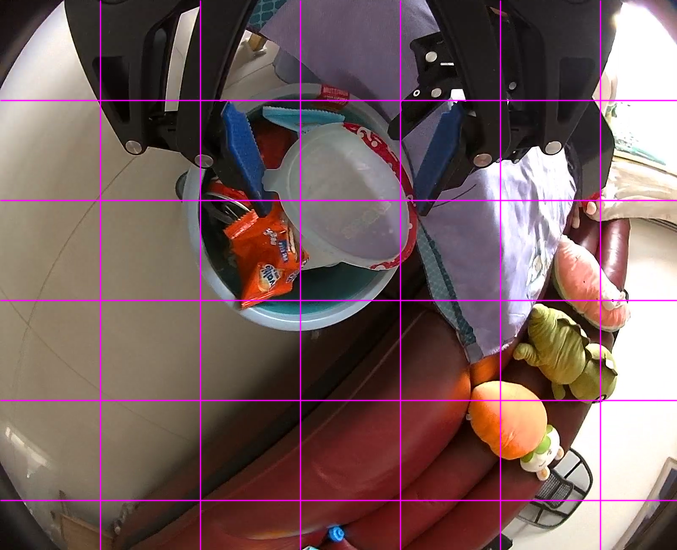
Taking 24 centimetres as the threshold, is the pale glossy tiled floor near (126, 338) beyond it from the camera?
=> Yes
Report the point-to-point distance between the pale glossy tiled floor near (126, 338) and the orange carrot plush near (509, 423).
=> Straight line: 111.3 centimetres.
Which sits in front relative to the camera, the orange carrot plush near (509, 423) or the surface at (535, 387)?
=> The orange carrot plush near (509, 423), it seems.
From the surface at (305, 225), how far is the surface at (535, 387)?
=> Around 99.8 centimetres.
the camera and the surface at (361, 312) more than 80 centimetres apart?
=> No
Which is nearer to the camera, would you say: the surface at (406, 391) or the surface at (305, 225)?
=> It looks like the surface at (305, 225) is nearer.
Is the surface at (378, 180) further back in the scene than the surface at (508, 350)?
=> No
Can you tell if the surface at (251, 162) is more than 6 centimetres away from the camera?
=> Yes
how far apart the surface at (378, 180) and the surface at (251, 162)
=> Somewhere around 6.0 centimetres.
